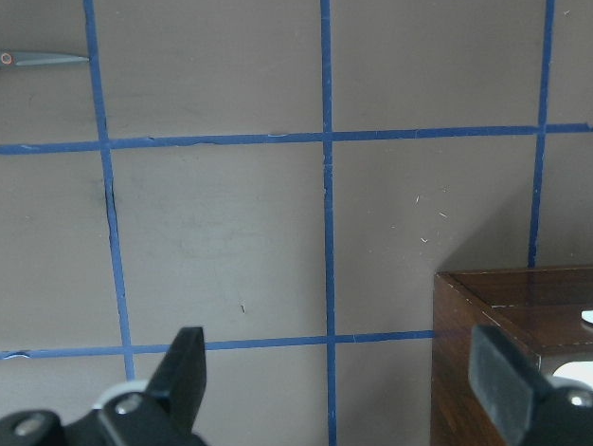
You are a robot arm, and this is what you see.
Compute the depth of the spot at pixel (198,77) in camera coordinates.
1. 747mm
2. 289mm
3. 465mm
4. 1201mm
Answer:
3. 465mm
distance camera the spot at pixel (476,262)
1. 201mm
2. 512mm
3. 126mm
4. 321mm
Answer:
2. 512mm
which of the spot at pixel (466,303) and the spot at pixel (180,392) does the camera see from farther away
1. the spot at pixel (466,303)
2. the spot at pixel (180,392)
Answer:
1. the spot at pixel (466,303)
Quick one: the spot at pixel (307,434) nearer the lens than the spot at pixel (43,104)?
1. No
2. Yes
Answer:
1. No
i need the depth for the spot at pixel (47,192)
1. 296mm
2. 483mm
3. 787mm
Answer:
2. 483mm
